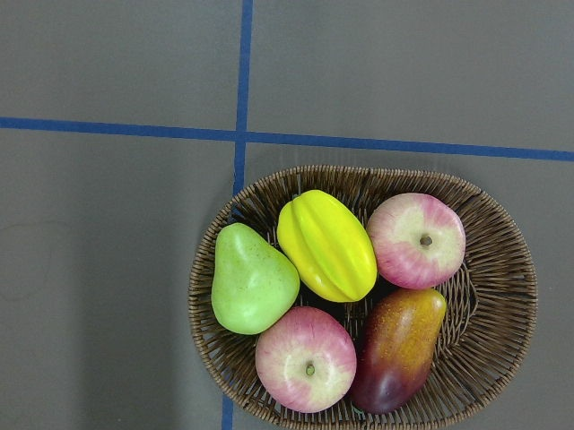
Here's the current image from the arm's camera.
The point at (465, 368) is one inch above the table.
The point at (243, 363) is one inch above the table.
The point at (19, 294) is zero inches above the table.
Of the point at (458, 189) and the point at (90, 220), the point at (90, 220) is lower.
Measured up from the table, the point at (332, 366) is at three inches.
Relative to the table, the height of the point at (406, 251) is three inches.
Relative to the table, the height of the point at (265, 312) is three inches.
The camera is sixteen inches above the table.
